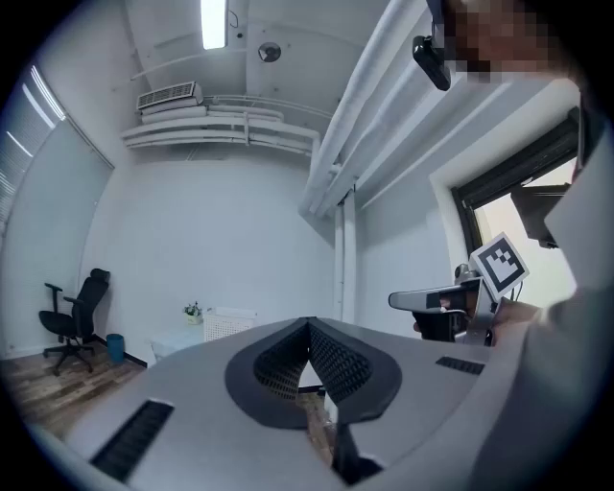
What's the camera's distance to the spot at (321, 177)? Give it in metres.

Looks like 1.047 metres.

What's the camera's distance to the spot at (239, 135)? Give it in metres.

Looks like 1.340 metres.

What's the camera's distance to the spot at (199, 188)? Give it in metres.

Looks like 1.419 metres.

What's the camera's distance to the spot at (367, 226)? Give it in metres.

Looks like 1.259 metres.

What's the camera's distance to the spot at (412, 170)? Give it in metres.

Looks like 0.763 metres.

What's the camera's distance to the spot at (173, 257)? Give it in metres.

Looks like 1.184 metres.

